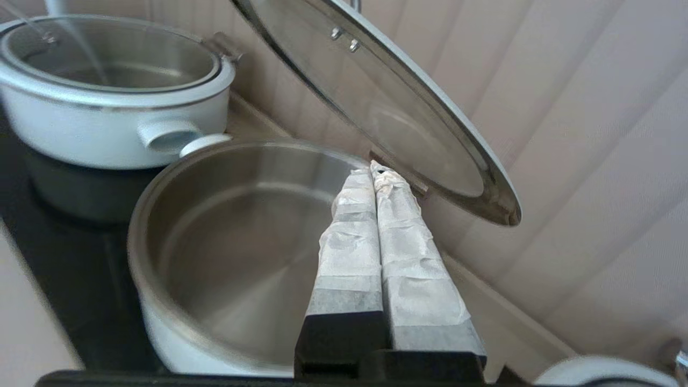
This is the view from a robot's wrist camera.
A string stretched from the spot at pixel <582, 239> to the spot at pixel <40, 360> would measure 0.581 meters.
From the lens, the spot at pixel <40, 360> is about 0.313 meters away.
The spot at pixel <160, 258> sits 0.370 meters from the camera.
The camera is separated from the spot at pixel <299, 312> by 0.404 meters.
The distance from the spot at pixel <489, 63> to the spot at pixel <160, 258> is 0.440 meters.
